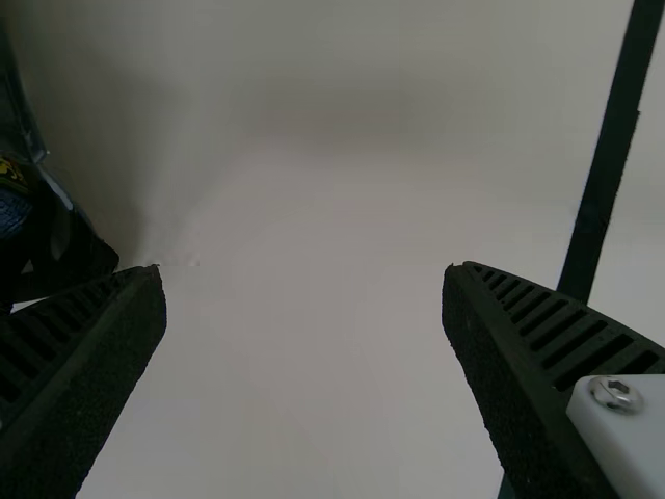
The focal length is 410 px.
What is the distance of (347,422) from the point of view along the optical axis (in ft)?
0.856

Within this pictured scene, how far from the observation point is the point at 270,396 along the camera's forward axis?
0.889 ft

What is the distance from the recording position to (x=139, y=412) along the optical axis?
28.5 cm

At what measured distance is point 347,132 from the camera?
0.922 feet

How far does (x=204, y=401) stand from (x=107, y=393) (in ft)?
0.696

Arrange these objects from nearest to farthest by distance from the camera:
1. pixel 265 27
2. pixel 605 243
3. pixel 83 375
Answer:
pixel 83 375 < pixel 605 243 < pixel 265 27

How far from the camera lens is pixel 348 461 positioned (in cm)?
25.8

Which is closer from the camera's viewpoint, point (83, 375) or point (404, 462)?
point (83, 375)

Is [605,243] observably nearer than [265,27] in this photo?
Yes

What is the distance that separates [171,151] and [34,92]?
0.137 meters

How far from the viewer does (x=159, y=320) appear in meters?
0.112

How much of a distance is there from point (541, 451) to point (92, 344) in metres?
0.083

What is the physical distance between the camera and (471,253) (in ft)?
0.851

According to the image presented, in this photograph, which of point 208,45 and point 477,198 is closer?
point 477,198

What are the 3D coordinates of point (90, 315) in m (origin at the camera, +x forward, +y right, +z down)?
(0.088, -0.053, 0.015)

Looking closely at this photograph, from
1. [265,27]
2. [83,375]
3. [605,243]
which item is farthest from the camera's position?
[265,27]

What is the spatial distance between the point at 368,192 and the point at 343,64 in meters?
0.094

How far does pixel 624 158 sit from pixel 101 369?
0.964 feet

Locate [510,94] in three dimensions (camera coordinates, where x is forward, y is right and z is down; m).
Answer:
(0.265, 0.116, -0.101)

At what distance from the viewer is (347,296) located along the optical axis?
0.884 feet

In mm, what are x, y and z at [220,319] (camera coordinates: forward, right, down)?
(282, -78, 49)

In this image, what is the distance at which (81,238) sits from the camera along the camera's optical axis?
0.266m

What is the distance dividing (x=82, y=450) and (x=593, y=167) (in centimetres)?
28.8
